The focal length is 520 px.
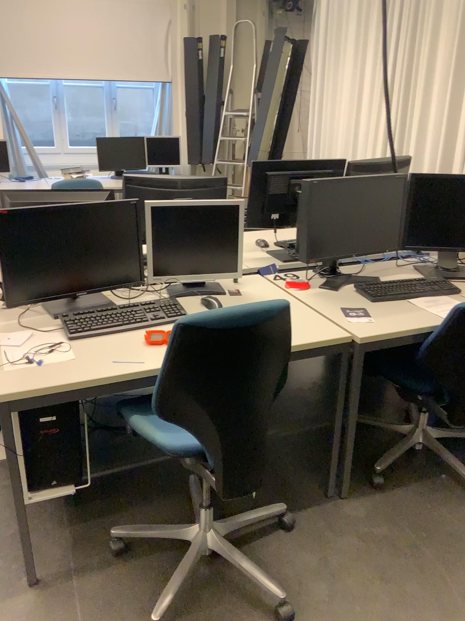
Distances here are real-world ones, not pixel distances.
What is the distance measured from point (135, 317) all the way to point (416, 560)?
1.34m

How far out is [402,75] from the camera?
3428 millimetres

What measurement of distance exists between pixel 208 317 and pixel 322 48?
12.4 feet

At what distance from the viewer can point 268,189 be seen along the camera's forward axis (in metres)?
2.79

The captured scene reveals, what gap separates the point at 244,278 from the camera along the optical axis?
97.4 inches

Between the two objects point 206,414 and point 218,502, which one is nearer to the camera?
point 206,414

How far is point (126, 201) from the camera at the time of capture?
6.92ft

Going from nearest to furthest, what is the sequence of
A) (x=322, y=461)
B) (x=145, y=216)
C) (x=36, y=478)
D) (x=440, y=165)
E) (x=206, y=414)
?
(x=206, y=414)
(x=36, y=478)
(x=145, y=216)
(x=322, y=461)
(x=440, y=165)

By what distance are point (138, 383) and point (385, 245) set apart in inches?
57.1

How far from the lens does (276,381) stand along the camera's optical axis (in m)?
1.49

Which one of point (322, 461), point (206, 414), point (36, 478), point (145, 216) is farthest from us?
point (322, 461)

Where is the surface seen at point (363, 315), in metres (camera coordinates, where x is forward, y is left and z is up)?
(2.06, -0.53, -0.05)

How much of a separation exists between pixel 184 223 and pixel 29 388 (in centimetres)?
97

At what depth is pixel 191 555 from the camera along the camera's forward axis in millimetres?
1661

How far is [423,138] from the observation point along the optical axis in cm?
330

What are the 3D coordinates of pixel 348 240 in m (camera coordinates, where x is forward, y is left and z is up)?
(2.38, -0.54, 0.29)

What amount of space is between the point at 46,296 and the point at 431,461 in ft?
5.95

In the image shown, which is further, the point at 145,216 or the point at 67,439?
the point at 145,216

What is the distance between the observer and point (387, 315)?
206 centimetres

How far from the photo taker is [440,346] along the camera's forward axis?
6.49ft

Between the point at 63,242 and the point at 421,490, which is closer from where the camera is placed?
the point at 63,242

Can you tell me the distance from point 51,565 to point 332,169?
7.51 feet

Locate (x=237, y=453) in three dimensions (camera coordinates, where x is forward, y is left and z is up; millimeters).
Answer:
(1429, -16, -415)
